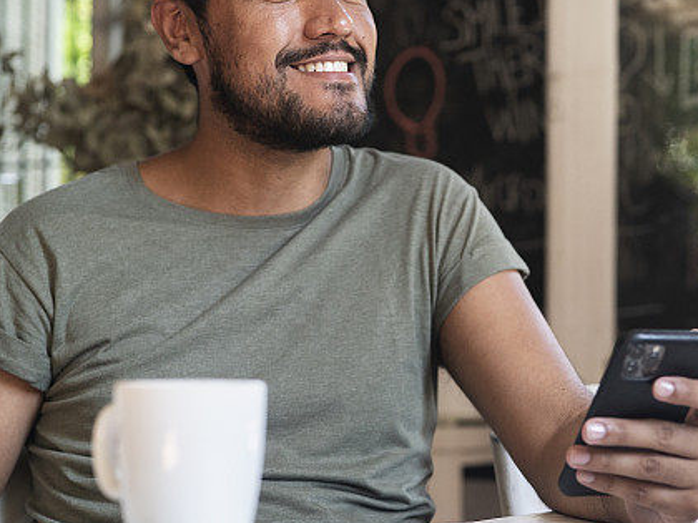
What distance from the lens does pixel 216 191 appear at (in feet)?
4.71

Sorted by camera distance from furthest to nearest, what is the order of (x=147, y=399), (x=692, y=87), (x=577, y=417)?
1. (x=692, y=87)
2. (x=577, y=417)
3. (x=147, y=399)

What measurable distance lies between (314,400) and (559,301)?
1.52 metres

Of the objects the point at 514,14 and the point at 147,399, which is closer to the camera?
the point at 147,399

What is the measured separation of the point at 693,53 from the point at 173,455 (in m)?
2.33

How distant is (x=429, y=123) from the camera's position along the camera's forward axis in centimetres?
331

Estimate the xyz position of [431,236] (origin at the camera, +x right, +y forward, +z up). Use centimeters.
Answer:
(8, 140, 2)

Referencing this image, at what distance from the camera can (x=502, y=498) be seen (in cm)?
126

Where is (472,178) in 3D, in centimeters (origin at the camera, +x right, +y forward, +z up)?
(28, 321, 18)

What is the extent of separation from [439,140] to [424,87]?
13 centimetres

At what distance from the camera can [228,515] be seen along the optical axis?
2.13 ft

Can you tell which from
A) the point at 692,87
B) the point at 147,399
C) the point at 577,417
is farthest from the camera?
the point at 692,87

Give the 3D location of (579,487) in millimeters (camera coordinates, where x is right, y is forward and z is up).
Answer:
(156, 977, -153)

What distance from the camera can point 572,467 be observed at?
0.95 m

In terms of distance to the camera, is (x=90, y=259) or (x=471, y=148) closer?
(x=90, y=259)

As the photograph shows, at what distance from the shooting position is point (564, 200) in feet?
9.06

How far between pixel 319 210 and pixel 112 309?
23cm

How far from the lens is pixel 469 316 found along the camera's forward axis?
136cm

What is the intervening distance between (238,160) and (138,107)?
5.14ft

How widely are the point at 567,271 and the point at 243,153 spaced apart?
1.42 metres

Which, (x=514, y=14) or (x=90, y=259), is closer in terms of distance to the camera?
(x=90, y=259)

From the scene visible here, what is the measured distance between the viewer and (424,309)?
54.5 inches

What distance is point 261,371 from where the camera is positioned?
4.27 ft
